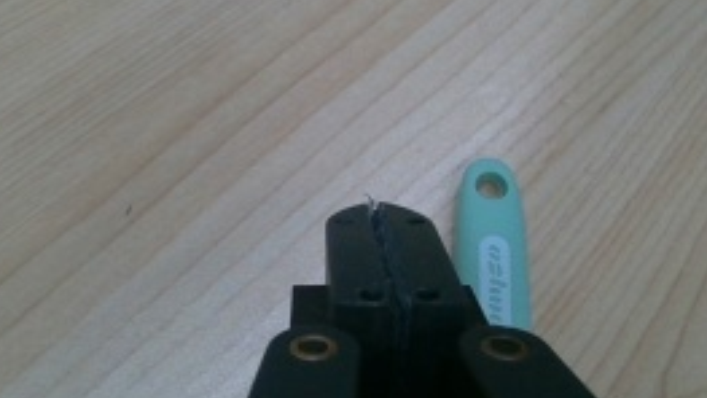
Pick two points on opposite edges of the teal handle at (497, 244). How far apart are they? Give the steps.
True size ≈ 1.6 cm
Edge pixels: (457, 247), (524, 243)
Size in pixels = sqrt((524 - 457)^2 + (247 - 243)^2) = 67 px
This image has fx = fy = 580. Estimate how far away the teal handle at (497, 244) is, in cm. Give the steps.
Distance = focal length * true size / size in pixels = 580 * 1.6 / 67 = 13.9 cm
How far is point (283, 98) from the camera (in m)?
0.161
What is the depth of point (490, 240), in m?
0.138
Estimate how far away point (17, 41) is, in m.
0.172
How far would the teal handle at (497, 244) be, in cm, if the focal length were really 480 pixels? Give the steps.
Distance = focal length * true size / size in pixels = 480 * 1.6 / 67 = 11.5 cm
